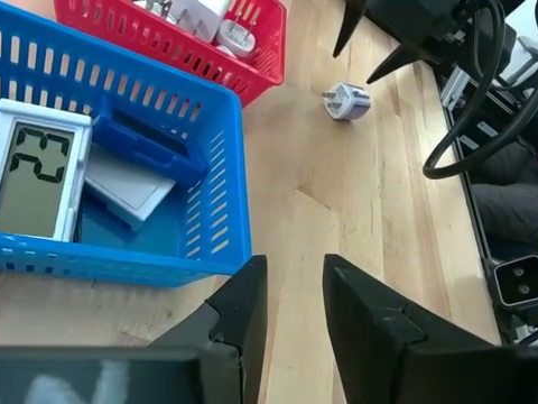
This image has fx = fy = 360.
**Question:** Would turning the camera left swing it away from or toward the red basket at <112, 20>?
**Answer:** Toward

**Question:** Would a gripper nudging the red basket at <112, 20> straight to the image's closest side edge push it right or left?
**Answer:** Left

